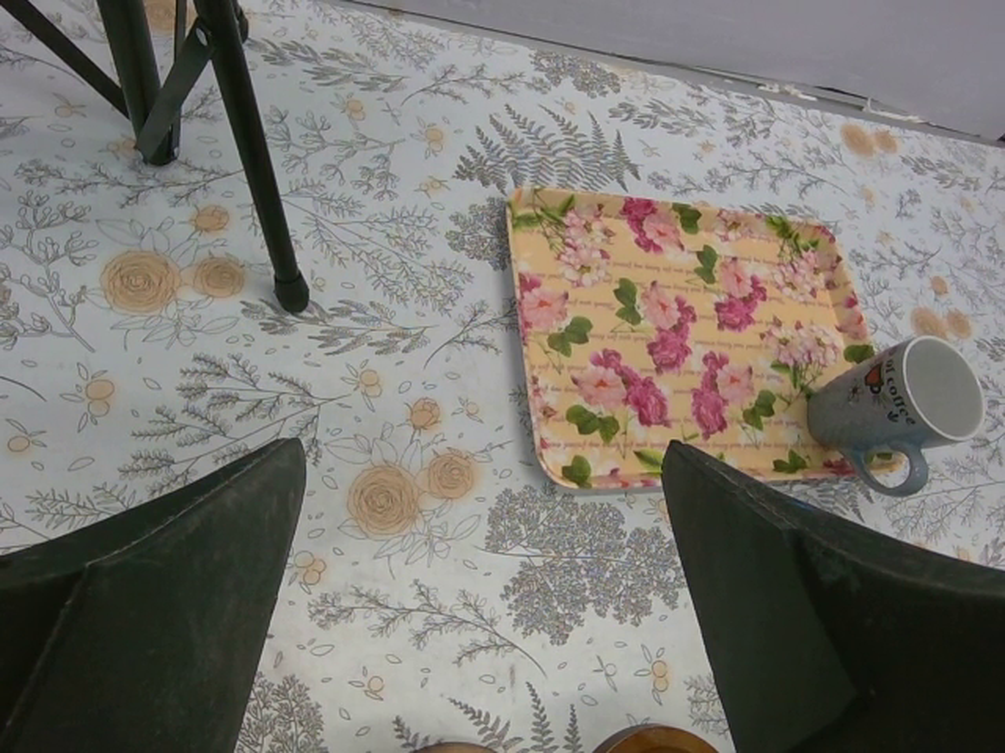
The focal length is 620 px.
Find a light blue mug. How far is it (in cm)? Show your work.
Position in the image: (908, 400)
Opposite edges: (848, 460), (957, 351)
Apparent size = sqrt((957 - 848)^2 + (460 - 351)^2) = 154 px
Real size: about 9.6 cm
Depth = focal length * real size / apparent size = 620 * 9.6 / 154 = 38.6 cm
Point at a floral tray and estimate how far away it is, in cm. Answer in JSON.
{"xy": [685, 322], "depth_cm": 44.5}
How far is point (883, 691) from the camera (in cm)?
6.8
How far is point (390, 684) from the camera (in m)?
0.31
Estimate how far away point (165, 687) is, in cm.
8.5
